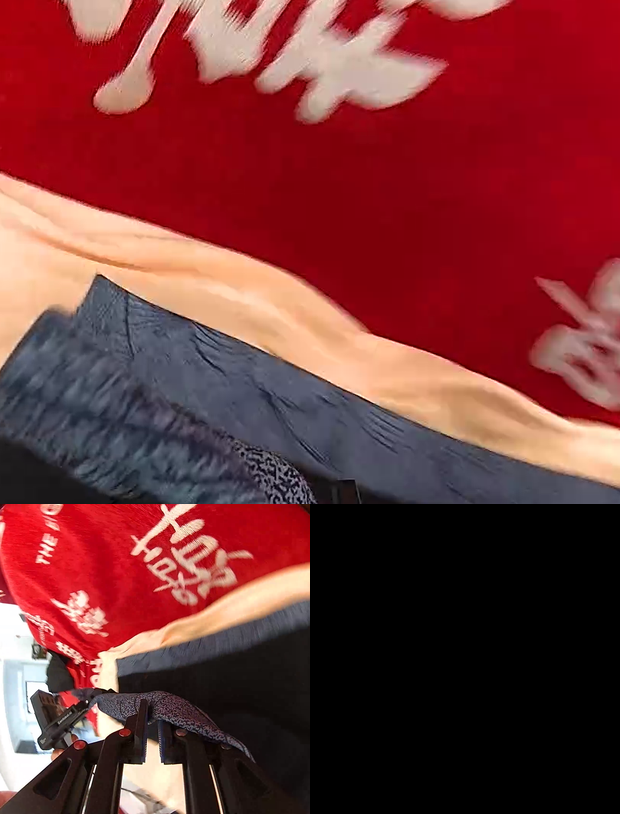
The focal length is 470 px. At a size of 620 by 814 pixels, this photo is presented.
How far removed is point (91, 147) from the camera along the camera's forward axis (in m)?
0.239

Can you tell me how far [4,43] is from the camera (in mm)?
208

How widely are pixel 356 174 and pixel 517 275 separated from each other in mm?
105

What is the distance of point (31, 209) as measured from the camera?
0.797ft

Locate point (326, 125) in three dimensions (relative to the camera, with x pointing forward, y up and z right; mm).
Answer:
(221, 61, 8)

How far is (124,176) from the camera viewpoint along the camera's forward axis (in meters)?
0.247

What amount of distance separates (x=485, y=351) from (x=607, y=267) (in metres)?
0.094

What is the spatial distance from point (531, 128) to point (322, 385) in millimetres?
171

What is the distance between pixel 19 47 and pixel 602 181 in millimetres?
311

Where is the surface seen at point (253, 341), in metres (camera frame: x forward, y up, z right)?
(0.243, -0.046, -0.030)

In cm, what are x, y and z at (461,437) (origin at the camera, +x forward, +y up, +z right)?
(25.8, -10.7, 9.3)

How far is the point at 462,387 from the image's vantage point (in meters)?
0.271

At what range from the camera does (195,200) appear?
9.93 inches

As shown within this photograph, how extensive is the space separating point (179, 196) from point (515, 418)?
0.242 metres

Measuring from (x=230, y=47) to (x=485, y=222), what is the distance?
151 millimetres

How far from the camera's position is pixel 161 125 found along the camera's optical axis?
23.0 centimetres

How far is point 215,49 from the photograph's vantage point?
0.206 meters

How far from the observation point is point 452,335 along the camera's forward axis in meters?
0.275
